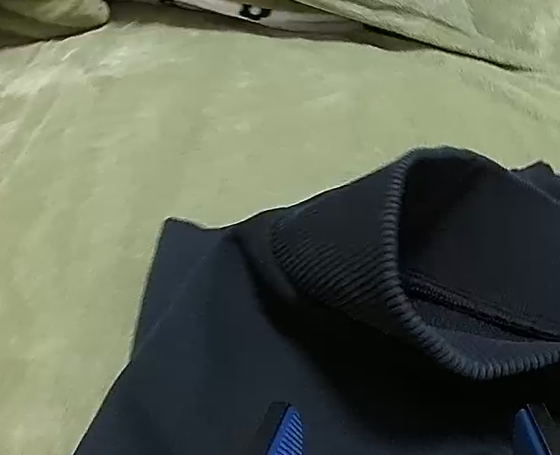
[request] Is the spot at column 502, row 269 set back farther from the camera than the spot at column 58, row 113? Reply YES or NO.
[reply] NO
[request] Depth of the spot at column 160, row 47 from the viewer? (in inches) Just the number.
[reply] 15.6
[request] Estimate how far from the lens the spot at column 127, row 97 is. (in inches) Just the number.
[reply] 13.4
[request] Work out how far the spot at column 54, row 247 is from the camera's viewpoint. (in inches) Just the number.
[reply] 9.4
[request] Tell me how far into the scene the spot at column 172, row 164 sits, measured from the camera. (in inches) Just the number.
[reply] 11.1
